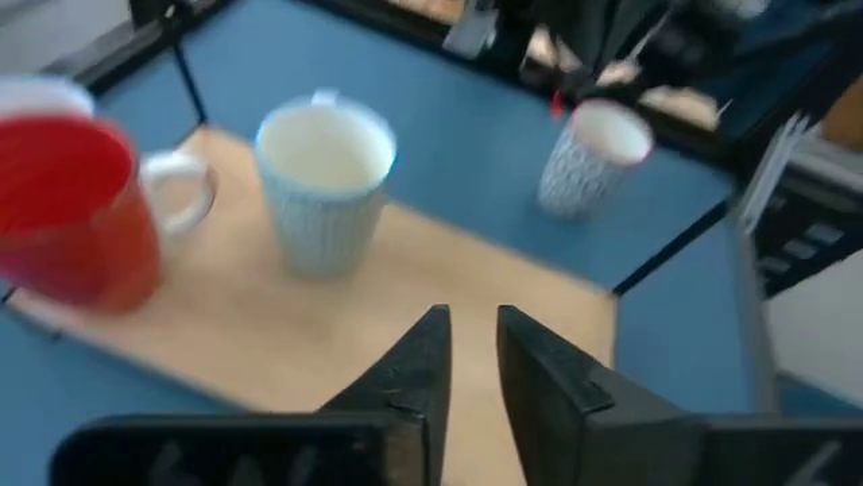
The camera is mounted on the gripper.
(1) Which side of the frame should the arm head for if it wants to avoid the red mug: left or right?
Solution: Right
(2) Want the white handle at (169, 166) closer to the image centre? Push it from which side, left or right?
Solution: Left
